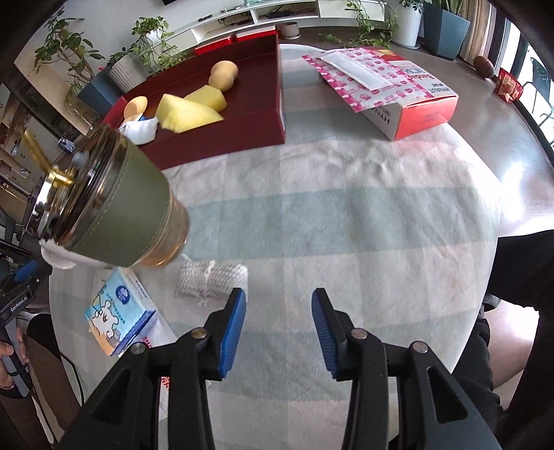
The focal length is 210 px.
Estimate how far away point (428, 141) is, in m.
0.157
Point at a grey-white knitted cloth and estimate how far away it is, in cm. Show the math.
Pixel: (211, 279)
Edge pixels: (210, 297), (214, 260)
Apparent size = sqrt((214 - 210)^2 + (297 - 260)^2) = 37 px
True size ≈ 2.6 cm
Depth = focal length * true size / apparent size = 210 * 2.6 / 37 = 14.8 cm
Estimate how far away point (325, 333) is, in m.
0.084
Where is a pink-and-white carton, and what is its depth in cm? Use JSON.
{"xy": [398, 90], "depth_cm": 12.6}
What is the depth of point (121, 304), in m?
0.138
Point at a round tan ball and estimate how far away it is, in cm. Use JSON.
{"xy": [224, 74], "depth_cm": 21.2}
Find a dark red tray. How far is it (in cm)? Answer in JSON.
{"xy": [242, 128], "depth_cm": 16.5}
